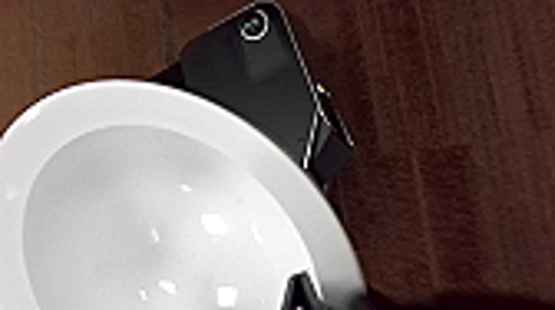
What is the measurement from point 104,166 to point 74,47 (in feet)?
3.947

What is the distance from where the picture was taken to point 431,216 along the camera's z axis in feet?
2.289

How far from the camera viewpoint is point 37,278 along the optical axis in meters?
0.158

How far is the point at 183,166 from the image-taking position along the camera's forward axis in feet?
0.552

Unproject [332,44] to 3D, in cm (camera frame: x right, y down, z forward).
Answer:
(14.3, -28.8, 77.5)

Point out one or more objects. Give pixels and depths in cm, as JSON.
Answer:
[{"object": "white bowl", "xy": [156, 212], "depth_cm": 18.0}]

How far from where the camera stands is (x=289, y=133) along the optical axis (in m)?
0.513

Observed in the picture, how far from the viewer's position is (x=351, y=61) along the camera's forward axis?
758 mm

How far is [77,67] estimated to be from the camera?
1086 mm

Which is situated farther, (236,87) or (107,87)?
(236,87)

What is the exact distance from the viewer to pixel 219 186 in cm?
16.9

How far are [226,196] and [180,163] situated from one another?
0.032 m

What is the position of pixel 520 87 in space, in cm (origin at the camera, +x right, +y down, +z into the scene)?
(52.8, -14.7, 64.6)

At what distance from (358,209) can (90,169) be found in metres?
0.673

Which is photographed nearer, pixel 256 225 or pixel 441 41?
pixel 256 225

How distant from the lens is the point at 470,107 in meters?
0.675

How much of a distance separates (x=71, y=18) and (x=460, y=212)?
1415 millimetres

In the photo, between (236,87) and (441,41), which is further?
(441,41)
